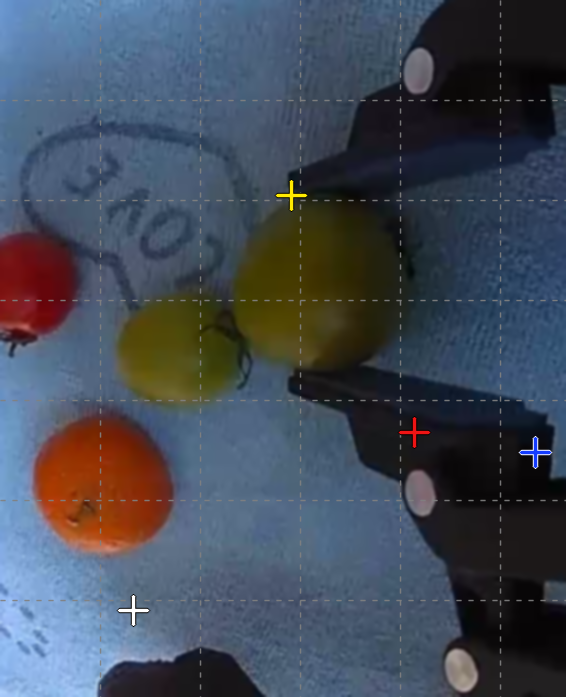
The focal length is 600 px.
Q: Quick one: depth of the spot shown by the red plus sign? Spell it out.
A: nine centimetres
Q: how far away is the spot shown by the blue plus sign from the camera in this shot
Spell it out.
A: seven centimetres
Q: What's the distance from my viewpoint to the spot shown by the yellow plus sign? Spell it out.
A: thirteen centimetres
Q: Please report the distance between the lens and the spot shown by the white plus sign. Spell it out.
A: nineteen centimetres
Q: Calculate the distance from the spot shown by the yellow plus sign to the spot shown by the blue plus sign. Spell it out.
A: eight centimetres
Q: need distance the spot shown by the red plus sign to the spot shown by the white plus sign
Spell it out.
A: fifteen centimetres
